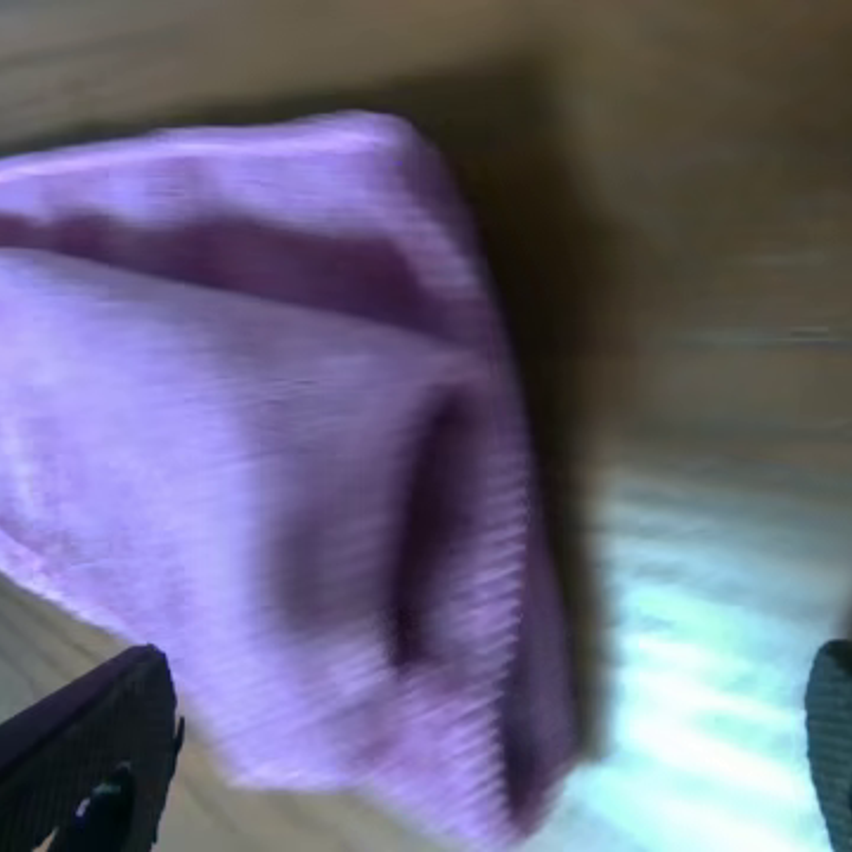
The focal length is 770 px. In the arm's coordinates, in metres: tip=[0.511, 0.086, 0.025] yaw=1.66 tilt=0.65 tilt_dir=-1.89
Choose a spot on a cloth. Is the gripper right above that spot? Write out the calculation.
Cloth: at (173, 315)
Spot straight below the gripper: (601, 610)
Error right in the picture ≈ -0.079 m
Error up in the picture ≈ 0.044 m
Picture right, in the arm's axes = (cos(yaw), sin(yaw)) = (cos(1.66), sin(1.66)) = (-0.089, 0.996)
Picture up, in the arm's axes = (-sin(yaw), cos(yaw)) = (-0.996, -0.089)
Move = error right · picture right + error up · picture up = -0.079 · (-0.089, 0.996) + 0.044 · (-0.996, -0.089) = (-0.037, -0.083) m
New position = tip + move = (0.511, 0.086) + (-0.037, -0.083) = (0.474, 0.003) m
Length of the move = √((-0.037)² + (-0.083)²) = 0.091 m
Lined up (within 0.02 m)? 0.091 ≥ 0.02, so no
